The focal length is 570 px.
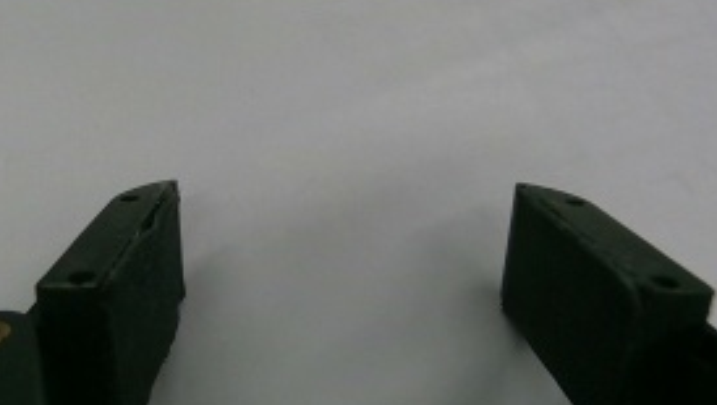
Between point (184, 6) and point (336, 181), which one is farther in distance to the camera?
point (184, 6)

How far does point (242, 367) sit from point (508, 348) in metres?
0.05

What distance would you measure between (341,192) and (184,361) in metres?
0.05

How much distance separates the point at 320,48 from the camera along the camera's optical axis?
0.14 meters

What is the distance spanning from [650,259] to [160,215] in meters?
0.07

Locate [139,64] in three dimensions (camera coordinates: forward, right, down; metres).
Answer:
(0.137, -0.055, -0.035)

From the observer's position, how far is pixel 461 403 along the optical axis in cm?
10.5

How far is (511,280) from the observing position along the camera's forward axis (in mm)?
101

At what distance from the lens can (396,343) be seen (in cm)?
10.9

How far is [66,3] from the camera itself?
144 millimetres

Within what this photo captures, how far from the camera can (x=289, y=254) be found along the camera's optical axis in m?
0.12

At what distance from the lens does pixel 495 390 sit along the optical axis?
10.7cm

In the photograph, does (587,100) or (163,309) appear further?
(587,100)

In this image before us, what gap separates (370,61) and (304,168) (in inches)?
1.42

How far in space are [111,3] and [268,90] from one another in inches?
2.08

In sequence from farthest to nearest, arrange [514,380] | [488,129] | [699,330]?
[488,129] > [514,380] > [699,330]

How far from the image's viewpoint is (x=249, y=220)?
0.12 m

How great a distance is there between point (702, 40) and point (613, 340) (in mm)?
119

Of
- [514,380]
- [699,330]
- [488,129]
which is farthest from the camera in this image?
[488,129]

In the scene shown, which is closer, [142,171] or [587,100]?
[142,171]

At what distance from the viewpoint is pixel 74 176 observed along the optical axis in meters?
0.12

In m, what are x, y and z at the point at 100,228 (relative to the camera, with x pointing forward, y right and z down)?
(0.075, -0.036, 0.004)

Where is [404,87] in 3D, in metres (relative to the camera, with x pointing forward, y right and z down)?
(0.140, 0.011, -0.028)
